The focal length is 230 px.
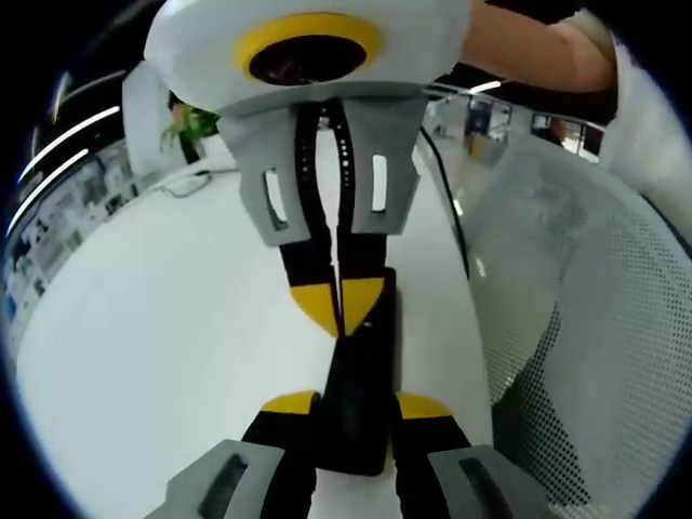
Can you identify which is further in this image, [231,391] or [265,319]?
[265,319]

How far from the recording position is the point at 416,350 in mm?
150

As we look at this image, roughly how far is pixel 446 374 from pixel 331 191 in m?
0.327

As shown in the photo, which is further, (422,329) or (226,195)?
(226,195)

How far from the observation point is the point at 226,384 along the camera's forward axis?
12.6 centimetres

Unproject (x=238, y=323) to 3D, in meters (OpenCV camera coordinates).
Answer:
(-0.097, 0.036, 0.166)

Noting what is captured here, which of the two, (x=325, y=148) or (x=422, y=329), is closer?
(x=422, y=329)

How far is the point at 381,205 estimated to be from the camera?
31.8 cm

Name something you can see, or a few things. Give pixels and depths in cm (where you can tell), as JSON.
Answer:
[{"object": "green plant", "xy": [186, 128]}, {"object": "black remote control", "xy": [357, 389], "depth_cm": 11.6}, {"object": "white tabletop", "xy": [162, 357]}, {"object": "black cable", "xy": [446, 184]}]

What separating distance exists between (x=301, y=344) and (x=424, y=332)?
0.090m

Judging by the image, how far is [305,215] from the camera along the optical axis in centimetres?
9.6

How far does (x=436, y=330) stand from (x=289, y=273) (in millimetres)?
114

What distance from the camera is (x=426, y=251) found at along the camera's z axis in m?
0.236

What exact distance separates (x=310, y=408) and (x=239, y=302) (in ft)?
0.444

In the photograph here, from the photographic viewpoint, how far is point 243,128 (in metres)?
0.068

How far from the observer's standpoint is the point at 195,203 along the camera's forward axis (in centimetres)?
38.2

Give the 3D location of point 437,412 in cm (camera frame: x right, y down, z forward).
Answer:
(3.0, 5.1, 7.3)

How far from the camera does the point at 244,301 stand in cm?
18.4
